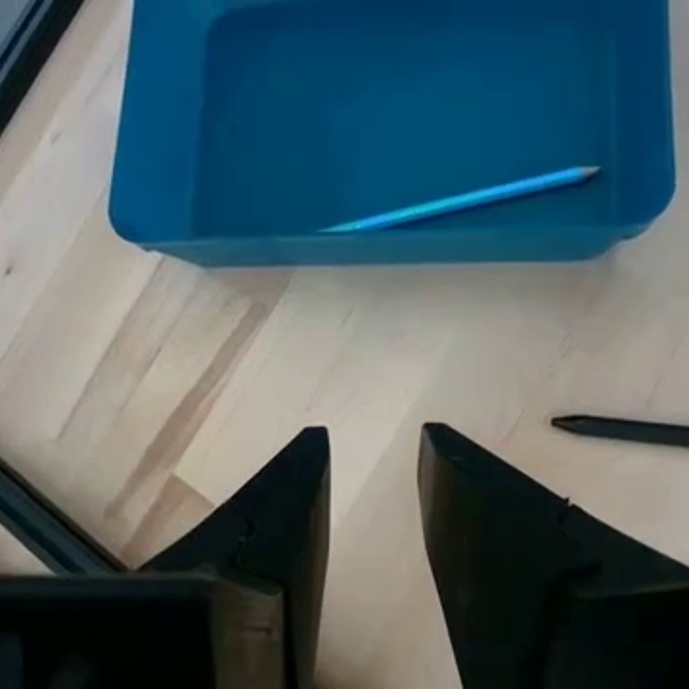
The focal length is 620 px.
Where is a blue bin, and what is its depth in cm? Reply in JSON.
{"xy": [322, 113], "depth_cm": 36.3}
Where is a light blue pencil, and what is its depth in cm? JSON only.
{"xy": [563, 178], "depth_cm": 31.5}
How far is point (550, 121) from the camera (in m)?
0.326
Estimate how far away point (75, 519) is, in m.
0.365
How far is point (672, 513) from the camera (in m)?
0.281
